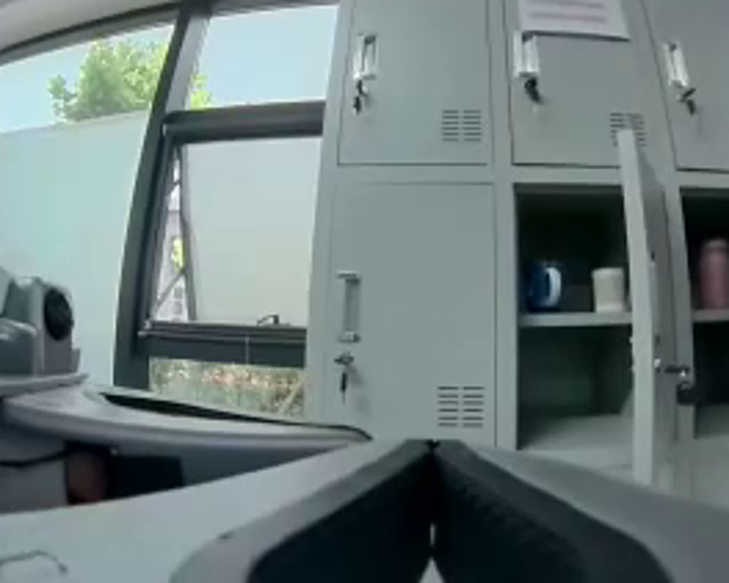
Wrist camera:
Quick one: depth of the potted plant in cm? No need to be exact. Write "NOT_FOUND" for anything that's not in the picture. NOT_FOUND
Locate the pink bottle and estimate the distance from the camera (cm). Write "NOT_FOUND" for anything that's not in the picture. (716, 274), 61 cm
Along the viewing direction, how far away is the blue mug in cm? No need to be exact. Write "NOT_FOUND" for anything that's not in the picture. The photo places the blue mug at a depth of 67 cm.
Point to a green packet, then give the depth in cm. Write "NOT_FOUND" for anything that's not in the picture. NOT_FOUND
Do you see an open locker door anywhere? yes
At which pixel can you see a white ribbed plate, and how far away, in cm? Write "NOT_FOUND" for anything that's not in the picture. NOT_FOUND
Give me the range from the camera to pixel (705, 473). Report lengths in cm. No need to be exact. From the lens, pixel (705, 473) is about 52 cm away.
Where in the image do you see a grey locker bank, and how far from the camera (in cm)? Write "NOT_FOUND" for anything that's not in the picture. (404, 211), 66 cm
